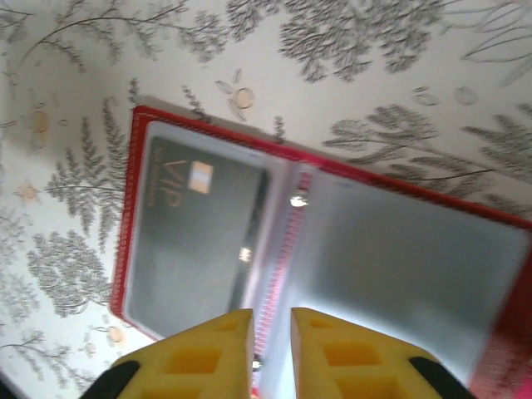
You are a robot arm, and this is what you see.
After a left-right flip of the image, is the leaf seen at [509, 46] to the right or left of the wallet?
Answer: left
A horizontal line sweeps down the photo from the top edge. Which of the leaf or the black credit card seen at [204, 197] does it touch first?
Answer: the leaf
After releasing the leaf, which way in the camera image should the wrist move to get to the black credit card seen at [204, 197], right or left?
Answer: left
Discarding the one that sits lower in the picture, which of the wallet or the leaf is kept?
Answer: the leaf
